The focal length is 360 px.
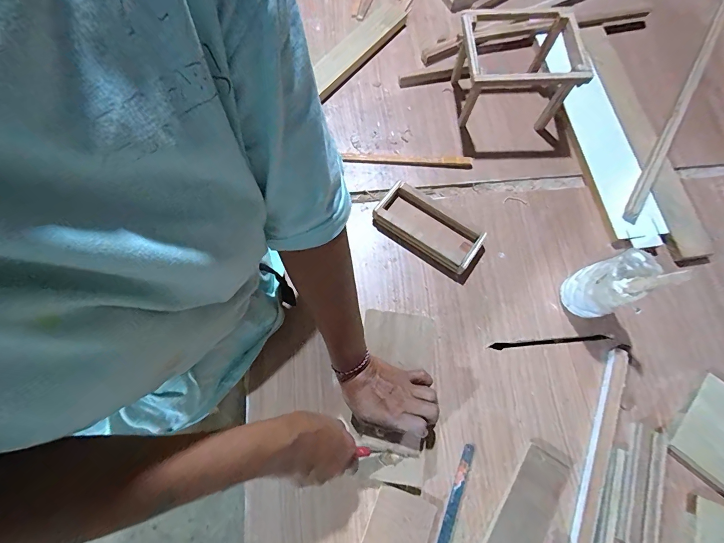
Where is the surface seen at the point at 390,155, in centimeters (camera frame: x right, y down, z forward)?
(4.7, -19.5, 59.9)

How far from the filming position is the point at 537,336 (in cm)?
50.5

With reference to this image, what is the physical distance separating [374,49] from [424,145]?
235mm

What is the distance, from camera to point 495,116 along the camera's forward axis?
675 mm

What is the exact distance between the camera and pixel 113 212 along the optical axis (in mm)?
163

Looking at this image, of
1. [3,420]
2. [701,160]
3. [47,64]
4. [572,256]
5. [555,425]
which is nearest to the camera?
[47,64]

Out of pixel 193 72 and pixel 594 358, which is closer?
pixel 193 72

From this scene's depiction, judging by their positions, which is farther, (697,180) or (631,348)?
(697,180)

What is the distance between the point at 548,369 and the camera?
492mm

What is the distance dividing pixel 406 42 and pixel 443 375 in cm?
60.5

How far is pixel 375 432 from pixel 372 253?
0.814 ft

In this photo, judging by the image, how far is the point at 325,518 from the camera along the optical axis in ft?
1.437

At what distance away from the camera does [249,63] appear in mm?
185

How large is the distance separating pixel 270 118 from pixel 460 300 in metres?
0.394

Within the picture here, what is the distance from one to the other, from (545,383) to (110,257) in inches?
20.13

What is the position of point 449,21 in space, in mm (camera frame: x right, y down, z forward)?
(167, -481, 683)

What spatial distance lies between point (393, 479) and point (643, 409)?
1.119 feet

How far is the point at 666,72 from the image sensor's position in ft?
2.081

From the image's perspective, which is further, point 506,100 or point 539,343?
point 506,100

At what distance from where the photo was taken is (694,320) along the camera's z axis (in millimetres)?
519

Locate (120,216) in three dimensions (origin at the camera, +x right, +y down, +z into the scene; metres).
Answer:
(-0.114, -0.026, 0.167)

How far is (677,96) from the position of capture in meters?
0.613

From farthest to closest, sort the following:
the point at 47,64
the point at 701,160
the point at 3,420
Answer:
1. the point at 701,160
2. the point at 3,420
3. the point at 47,64
